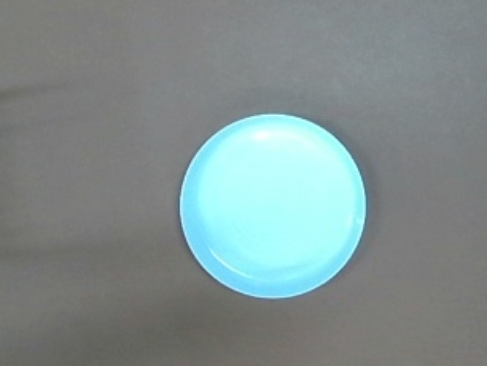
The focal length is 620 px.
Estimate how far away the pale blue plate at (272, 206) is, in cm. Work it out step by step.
Physical span: about 18.6 cm
Edges: (179, 206), (366, 206)
Span in the image = 366 - 179 = 187 px
Depth = focal length * physical span / span in the image = 620 * 18.6 / 187 = 61.7 cm
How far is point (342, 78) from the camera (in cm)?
61.1
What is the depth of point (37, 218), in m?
0.638
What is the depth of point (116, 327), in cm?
64.8
